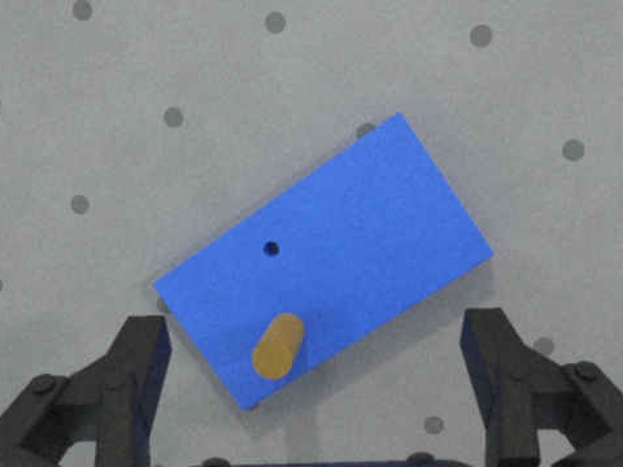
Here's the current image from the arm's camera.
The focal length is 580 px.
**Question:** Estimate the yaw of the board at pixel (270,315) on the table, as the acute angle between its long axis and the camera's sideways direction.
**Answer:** approx. 35 degrees

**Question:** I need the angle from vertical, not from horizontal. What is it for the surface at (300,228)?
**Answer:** approx. 90 degrees

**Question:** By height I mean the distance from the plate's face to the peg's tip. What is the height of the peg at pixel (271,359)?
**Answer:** approx. 27 mm

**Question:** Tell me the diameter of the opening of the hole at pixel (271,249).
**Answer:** approx. 5 mm

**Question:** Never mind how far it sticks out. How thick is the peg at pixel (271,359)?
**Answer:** approx. 12 mm

